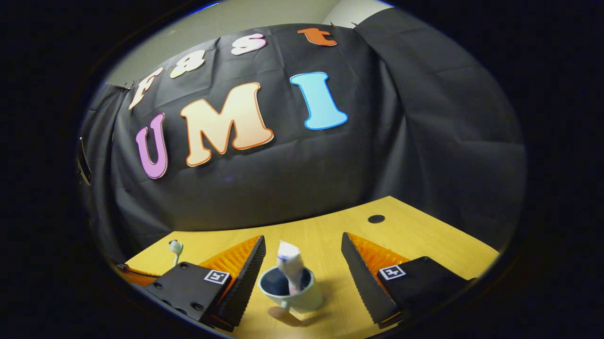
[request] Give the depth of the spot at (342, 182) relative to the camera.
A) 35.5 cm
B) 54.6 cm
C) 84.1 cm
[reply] B)
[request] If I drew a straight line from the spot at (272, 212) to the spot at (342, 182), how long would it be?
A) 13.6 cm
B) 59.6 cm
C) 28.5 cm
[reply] C)
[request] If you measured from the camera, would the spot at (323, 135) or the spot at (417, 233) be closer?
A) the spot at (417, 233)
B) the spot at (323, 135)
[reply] A)
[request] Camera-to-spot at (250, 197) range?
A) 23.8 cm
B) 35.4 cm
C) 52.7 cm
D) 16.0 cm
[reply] C)
